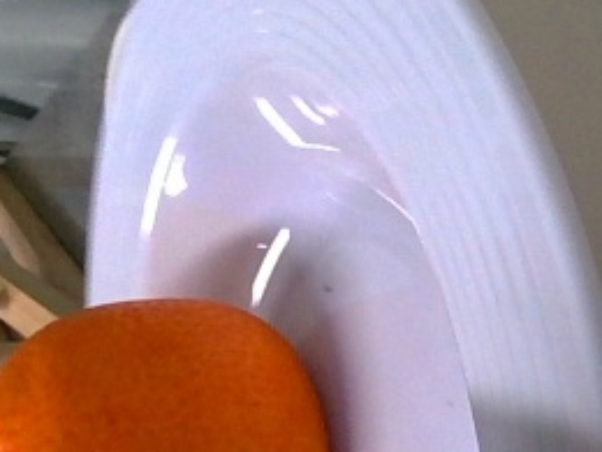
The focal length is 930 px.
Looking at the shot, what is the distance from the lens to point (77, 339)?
0.590ft

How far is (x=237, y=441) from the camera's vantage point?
0.170m

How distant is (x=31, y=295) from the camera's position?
0.376 m

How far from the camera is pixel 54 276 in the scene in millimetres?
416

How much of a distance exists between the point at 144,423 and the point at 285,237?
5.5 cm

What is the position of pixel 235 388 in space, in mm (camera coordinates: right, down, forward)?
(-13, 31, 176)

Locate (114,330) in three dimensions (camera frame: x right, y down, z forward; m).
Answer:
(-0.037, 0.021, 0.181)

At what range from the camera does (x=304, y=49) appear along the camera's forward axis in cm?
14.4

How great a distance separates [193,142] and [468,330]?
121mm

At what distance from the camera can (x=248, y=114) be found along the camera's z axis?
0.188 meters

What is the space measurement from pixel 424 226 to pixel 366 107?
0.072 feet

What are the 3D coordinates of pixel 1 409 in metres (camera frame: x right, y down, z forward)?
(-0.058, 0.035, 0.177)

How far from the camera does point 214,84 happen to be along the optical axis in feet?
0.624

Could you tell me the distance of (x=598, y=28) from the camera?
127 mm

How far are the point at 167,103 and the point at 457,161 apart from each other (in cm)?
12.0

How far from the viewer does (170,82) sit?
20.3 centimetres

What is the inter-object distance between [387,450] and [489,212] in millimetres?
92

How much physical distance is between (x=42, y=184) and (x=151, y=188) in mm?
255
